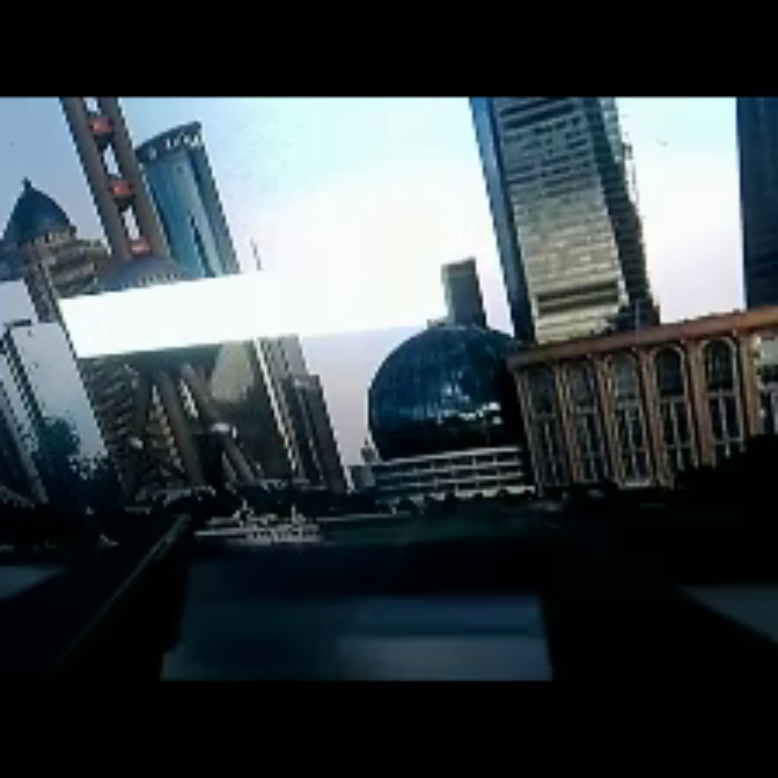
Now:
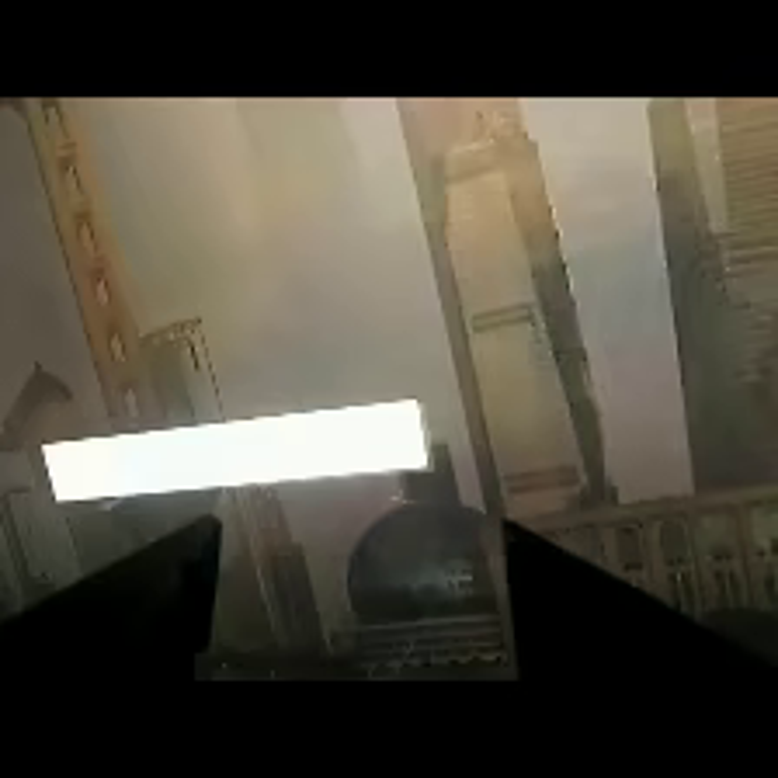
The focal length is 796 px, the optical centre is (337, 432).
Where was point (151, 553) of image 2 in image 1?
on the gripper
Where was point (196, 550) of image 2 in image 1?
on the gripper
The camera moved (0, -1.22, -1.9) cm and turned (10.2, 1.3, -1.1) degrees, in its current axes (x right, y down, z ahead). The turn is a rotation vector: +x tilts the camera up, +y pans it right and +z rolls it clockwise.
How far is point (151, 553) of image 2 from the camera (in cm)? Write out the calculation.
Same point in image 1: it moves with the camera, so can't triangulate
Depth ≈ 14.2 cm
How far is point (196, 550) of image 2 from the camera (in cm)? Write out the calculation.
Same point in image 1: it moves with the camera, so can't triangulate
Depth ≈ 14.7 cm
